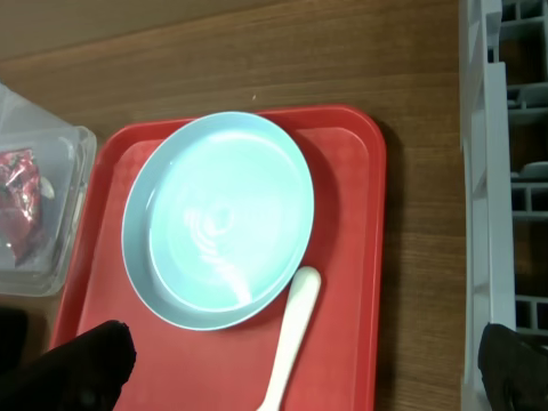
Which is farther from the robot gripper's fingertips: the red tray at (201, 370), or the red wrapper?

the red wrapper

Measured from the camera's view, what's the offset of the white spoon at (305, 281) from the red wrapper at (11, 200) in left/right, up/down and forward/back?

313 mm to the right / 62 mm down / 115 mm back

